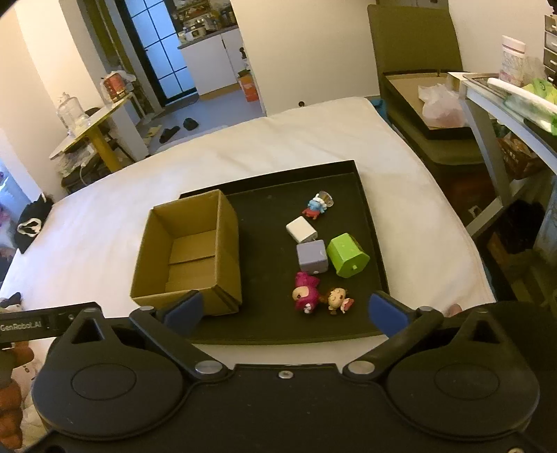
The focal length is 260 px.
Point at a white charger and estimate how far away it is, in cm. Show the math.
Pixel: (301, 229)
Opposite edges: (293, 238), (310, 224)
Size in the image = √((310 − 293)² + (238 − 224)²) = 22 px
Actual size ≈ 3.8 cm
Distance = focal length × actual size ÷ size in the image = 260 × 3.8 ÷ 22 = 44.9 cm
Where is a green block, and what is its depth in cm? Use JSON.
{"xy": [346, 256], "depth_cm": 36.8}
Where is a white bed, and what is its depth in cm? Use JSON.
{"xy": [296, 139], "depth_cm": 69.8}
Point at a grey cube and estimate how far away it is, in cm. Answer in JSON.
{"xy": [312, 257], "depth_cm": 38.7}
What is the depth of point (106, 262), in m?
0.560
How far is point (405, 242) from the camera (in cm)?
40.2
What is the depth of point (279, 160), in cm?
64.8
